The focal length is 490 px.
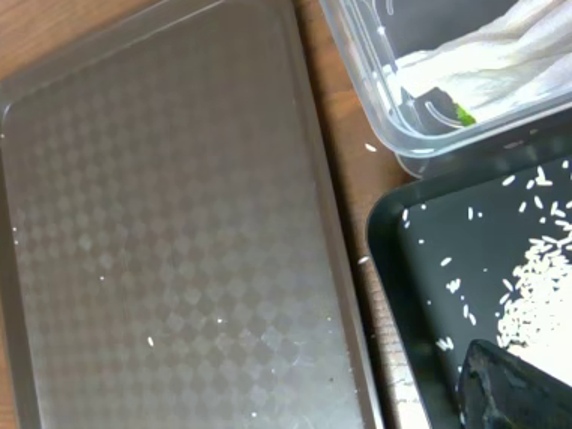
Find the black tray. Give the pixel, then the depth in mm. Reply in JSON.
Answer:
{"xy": [421, 273], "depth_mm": 283}

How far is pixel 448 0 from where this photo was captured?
274mm

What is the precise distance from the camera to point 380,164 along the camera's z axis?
0.949 feet

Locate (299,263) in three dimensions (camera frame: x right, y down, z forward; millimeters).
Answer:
(7, 30, 305)

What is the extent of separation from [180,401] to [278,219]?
14.7 cm

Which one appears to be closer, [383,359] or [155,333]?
[383,359]

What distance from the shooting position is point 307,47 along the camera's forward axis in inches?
11.95

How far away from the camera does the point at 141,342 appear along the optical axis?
0.35 meters

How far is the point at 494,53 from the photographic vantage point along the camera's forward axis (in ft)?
0.78

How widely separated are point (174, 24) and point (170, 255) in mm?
164

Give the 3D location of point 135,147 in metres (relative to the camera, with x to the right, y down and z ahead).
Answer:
(-0.111, -0.049, 0.346)

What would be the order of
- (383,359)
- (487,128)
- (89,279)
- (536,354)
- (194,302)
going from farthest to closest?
1. (89,279)
2. (194,302)
3. (383,359)
4. (536,354)
5. (487,128)

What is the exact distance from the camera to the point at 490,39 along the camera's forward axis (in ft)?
0.80

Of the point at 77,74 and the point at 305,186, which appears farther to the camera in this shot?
the point at 77,74

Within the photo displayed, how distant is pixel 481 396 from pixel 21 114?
41.2cm

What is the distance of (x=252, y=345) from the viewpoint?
0.32 metres

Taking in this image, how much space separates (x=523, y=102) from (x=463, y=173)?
57 millimetres

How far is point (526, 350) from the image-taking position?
26.5cm

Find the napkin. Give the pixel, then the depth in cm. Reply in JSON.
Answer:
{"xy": [548, 32], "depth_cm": 22.8}
